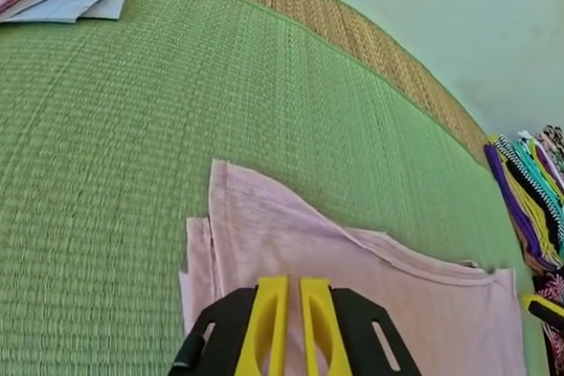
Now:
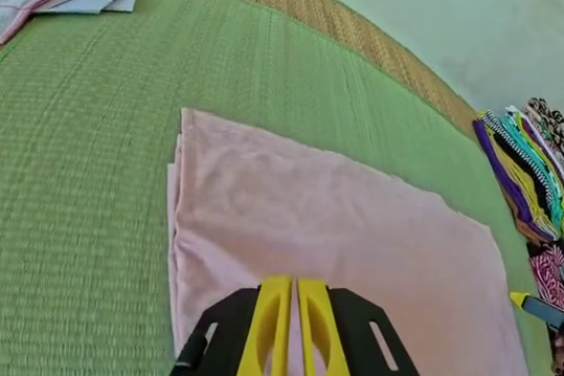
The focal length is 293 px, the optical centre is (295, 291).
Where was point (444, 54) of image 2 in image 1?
[460, 74]
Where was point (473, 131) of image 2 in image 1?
[485, 157]
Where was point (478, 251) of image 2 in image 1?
[497, 305]
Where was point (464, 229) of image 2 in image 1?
[486, 284]
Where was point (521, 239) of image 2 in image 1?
[528, 272]
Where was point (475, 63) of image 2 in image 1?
[491, 84]
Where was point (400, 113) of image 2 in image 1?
[426, 149]
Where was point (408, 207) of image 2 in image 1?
[440, 274]
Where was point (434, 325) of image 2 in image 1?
out of view
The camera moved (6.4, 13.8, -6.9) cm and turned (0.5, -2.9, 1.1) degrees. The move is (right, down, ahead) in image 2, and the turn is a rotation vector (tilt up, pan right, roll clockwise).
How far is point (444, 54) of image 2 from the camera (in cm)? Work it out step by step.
Same point in image 1: (460, 74)
Lens distortion: too large to triangulate
Depth: about 100.4 cm
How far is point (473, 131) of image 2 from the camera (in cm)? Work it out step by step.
Same point in image 1: (485, 157)
Lens distortion: too large to triangulate
Depth: about 112.8 cm
